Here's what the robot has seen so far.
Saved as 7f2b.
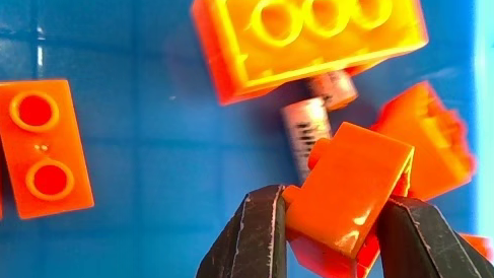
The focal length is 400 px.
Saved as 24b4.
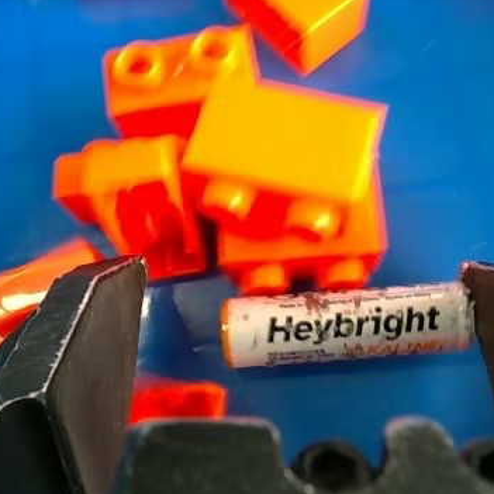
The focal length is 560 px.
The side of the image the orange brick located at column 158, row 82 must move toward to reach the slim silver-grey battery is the right.
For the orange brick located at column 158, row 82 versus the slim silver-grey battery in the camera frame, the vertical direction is up.
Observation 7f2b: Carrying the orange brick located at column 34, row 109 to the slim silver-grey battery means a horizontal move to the right in the frame.
